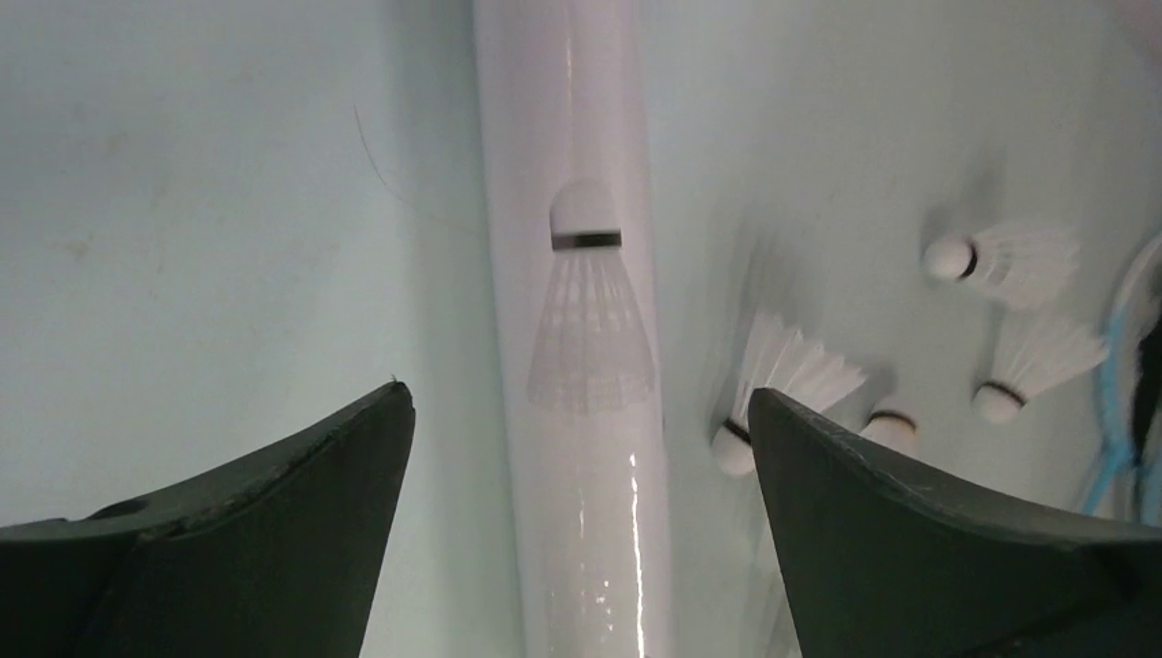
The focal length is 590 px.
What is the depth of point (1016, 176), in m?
0.434
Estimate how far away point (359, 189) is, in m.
0.236
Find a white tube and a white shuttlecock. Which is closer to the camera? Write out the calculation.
White tube: pixel (562, 110), depth ≈ 20.9 cm
White shuttlecock: pixel (1014, 261), depth ≈ 36.6 cm
Compare the depths: 20.9 < 36.6
Closer: white tube
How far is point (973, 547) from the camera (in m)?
0.062
